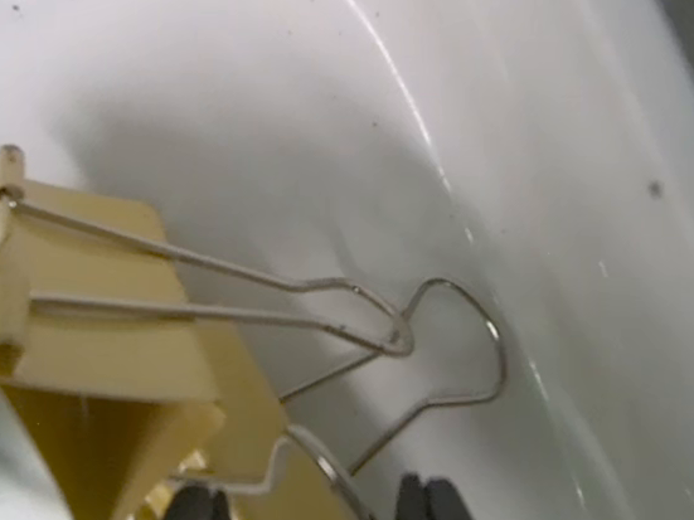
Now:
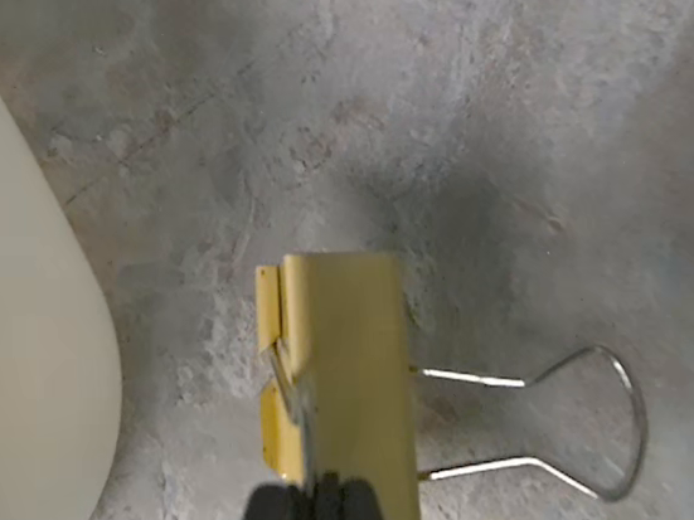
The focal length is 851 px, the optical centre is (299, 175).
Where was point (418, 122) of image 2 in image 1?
out of view
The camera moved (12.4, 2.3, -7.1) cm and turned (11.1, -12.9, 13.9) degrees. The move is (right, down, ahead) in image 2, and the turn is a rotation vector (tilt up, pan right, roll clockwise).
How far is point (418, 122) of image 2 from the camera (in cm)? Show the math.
In image 1: out of view, so can't triangulate
Depth ≈ 15.9 cm
